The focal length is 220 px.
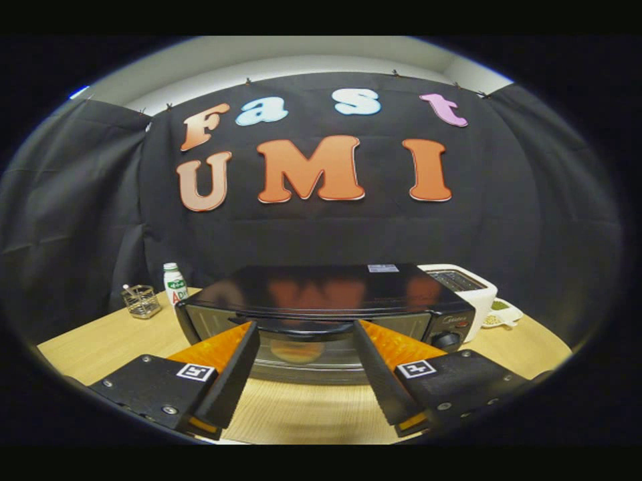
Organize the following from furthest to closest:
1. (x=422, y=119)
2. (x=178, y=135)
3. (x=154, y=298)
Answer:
(x=178, y=135), (x=422, y=119), (x=154, y=298)

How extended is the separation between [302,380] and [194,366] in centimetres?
24.7

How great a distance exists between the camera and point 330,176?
731mm

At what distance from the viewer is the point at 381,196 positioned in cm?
71.8

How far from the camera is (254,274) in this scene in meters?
0.38

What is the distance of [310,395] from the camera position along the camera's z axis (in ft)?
0.78

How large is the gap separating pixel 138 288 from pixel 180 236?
425 mm

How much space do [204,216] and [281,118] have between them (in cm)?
56.4

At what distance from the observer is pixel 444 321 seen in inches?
7.82

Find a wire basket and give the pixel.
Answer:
(141, 300)

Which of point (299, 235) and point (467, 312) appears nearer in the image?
point (467, 312)

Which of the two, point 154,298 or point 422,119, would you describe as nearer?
point 154,298

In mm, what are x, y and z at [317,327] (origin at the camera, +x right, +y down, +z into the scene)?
(-2, 98, 198)

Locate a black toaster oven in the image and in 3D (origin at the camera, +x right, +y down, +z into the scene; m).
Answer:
(333, 290), at (0.017, 0.078, 0.290)

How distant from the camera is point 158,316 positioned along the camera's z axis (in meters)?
0.49

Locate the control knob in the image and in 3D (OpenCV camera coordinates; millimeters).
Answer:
(445,339), at (147, 128, 197)

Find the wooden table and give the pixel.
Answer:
[92, 347]

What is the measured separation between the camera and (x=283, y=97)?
71.7 cm

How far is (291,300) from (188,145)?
3.286ft

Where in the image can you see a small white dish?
(503, 314)

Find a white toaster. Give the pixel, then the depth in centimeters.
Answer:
(467, 284), 37.9 centimeters

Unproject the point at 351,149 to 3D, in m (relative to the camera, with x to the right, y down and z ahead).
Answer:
(0.111, -0.369, 0.705)

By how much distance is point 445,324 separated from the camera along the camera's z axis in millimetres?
200
